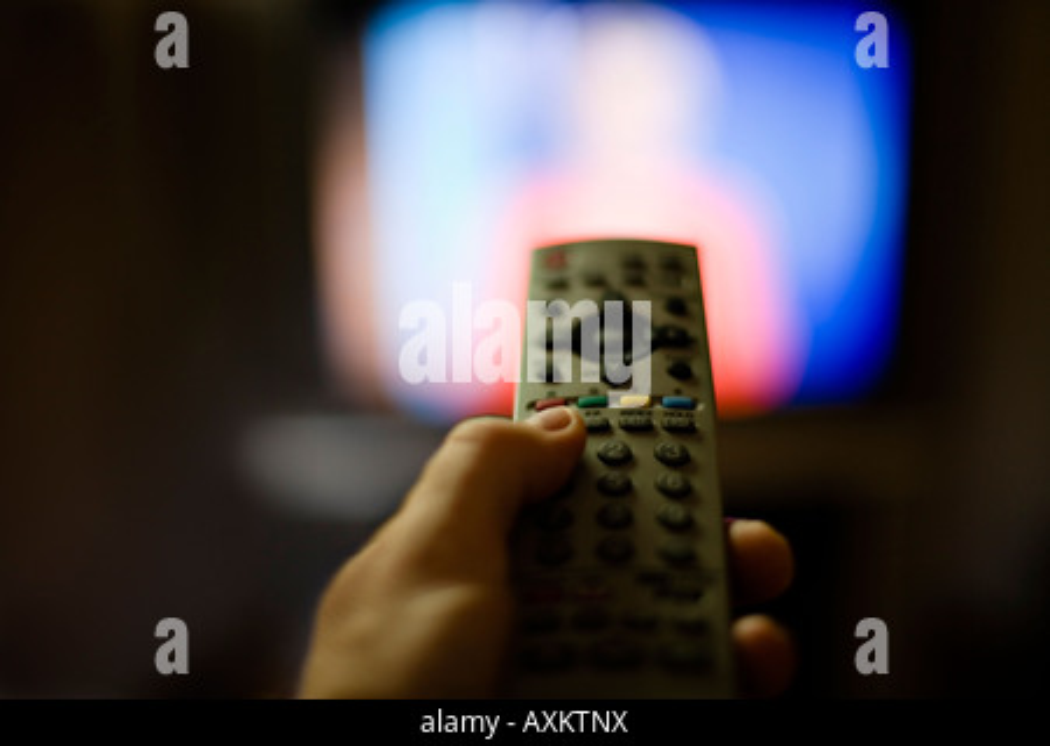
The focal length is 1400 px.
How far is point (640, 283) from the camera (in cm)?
40.8
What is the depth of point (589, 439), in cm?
36.9
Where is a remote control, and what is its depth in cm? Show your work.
Location: (626, 486)
Edge pixels: (617, 238), (626, 695)
Apparent size = sqrt((626 - 617)^2 + (695 - 238)^2) = 457 px
True size ≈ 11.5 cm
Distance = focal length * true size / apparent size = 1400 * 11.5 / 457 = 35.2 cm
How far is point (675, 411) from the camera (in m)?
0.375
